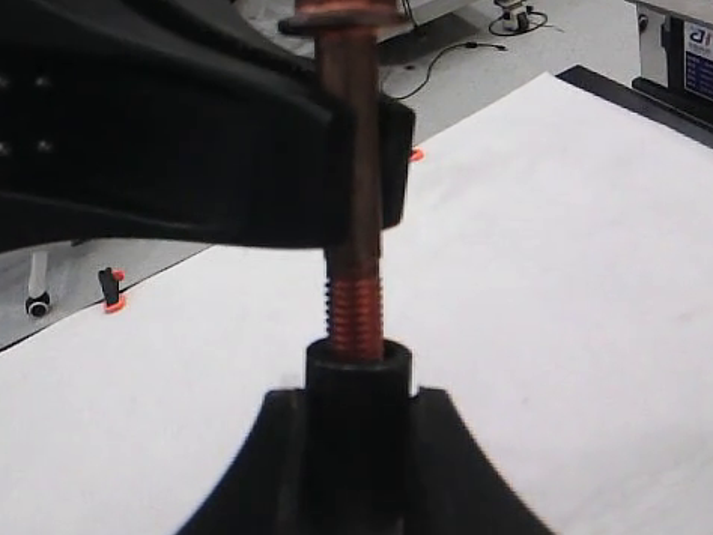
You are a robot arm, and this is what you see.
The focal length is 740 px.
Q1. The copper bolt located at (x=357, y=158) is how far from the camera in centimetres?
A1. 10.5 centimeters

Q2. Are the camera and the point at (x=662, y=326) separated by more than 34 centimeters? Answer yes or no.
A2. yes

Q3. Quick one: depth of the white sheet located at (x=618, y=310) in centimetres?
A3. 46.8 centimeters

Q4. Depth check: which is nearer the camera, the black sleeve located at (x=354, y=483) or the point at (x=552, y=314)?
A4. the black sleeve located at (x=354, y=483)

Q5. For this photo, is the point at (x=626, y=51) or the point at (x=372, y=374) closer to the camera?
A5. the point at (x=372, y=374)

Q6. Could you work out the distance between the black sleeve located at (x=354, y=483) and the copper bolt located at (x=357, y=158) in centimetres?
A6. 4.7 centimeters

Q7. Quick one: depth of the point at (x=566, y=462) in centimetres?
A7. 40.3 centimeters

